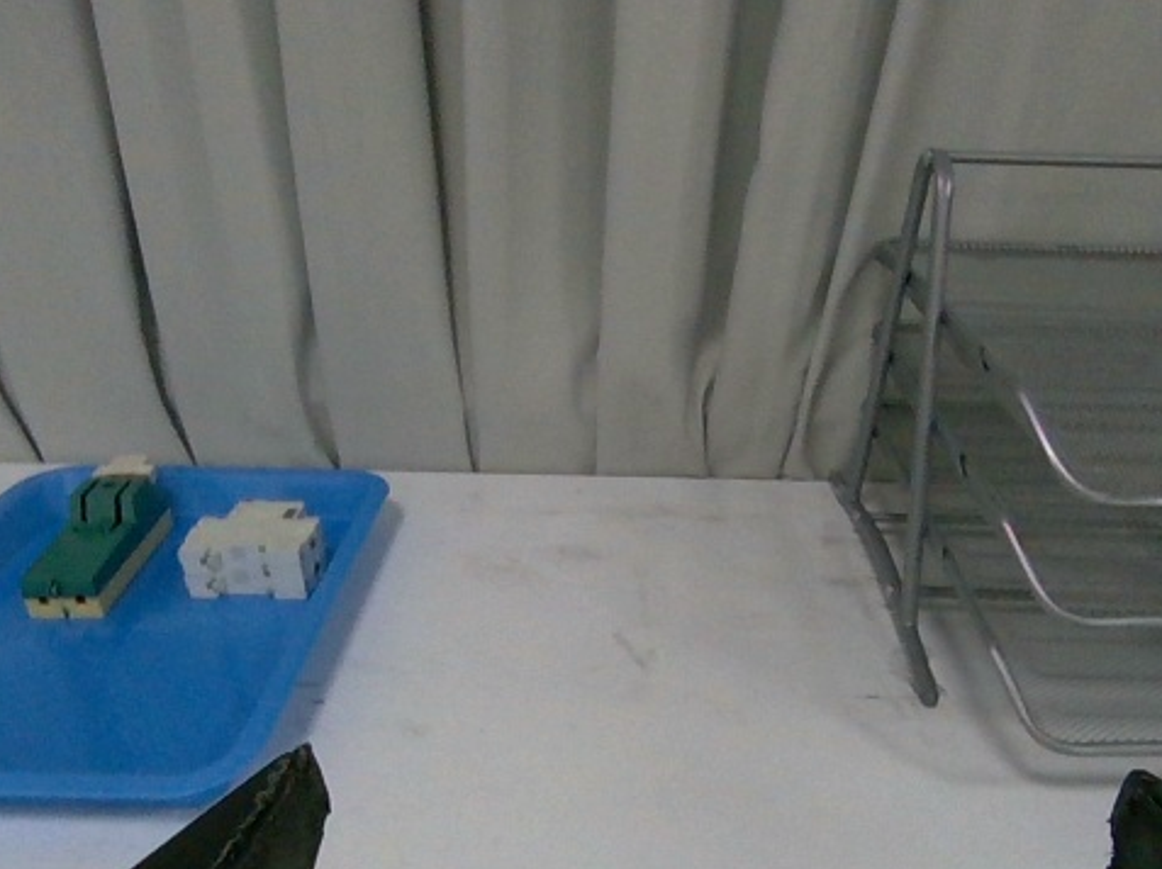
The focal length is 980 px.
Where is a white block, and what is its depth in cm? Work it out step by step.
Pixel: (254, 553)
Edge pixels: (179, 550), (325, 550)
Size in pixels = 325 − 179 = 146 px
Real size ≈ 8.6 cm
Distance = focal length × real size / size in pixels = 980 × 8.6 / 146 = 57.7 cm
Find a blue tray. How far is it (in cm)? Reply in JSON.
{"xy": [81, 665], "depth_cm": 54.6}
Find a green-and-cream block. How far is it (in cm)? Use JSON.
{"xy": [96, 544], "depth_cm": 60.0}
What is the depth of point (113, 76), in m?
0.60
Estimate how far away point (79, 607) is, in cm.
57.6
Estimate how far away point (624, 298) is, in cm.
66.8
